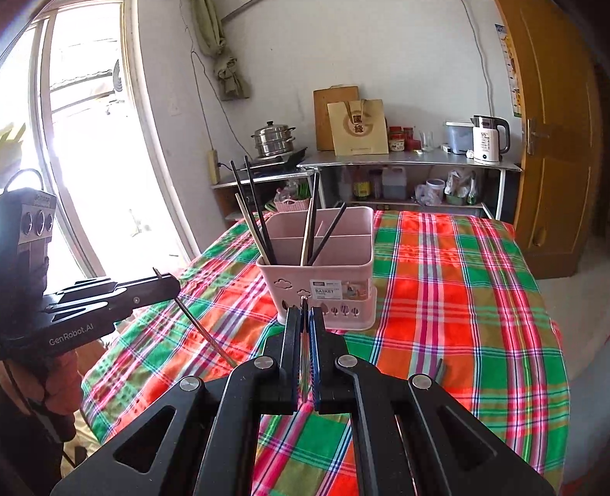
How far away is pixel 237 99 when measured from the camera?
1.541m

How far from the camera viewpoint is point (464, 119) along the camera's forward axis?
1090 mm

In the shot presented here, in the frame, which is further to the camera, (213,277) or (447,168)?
(447,168)

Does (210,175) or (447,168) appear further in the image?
(210,175)

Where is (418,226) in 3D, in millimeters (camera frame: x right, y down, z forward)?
(263, -52, 509)

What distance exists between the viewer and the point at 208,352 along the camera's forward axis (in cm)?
31.4

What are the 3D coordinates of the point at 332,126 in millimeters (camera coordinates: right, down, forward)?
(157, -686, 1211)

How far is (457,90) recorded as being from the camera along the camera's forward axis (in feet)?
3.311

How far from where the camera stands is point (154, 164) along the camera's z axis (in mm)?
1149

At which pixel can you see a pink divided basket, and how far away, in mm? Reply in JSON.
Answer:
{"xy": [322, 274], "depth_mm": 276}

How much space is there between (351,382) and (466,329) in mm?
284

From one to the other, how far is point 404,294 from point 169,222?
145.5 centimetres

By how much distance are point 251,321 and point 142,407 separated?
0.760 feet

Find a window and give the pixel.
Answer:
(79, 150)

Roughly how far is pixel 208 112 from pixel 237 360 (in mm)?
1607

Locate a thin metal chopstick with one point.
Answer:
[203,330]

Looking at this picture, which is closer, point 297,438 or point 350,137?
point 297,438

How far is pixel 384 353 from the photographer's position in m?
0.267

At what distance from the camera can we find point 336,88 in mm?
1289

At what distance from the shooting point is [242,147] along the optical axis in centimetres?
169.5
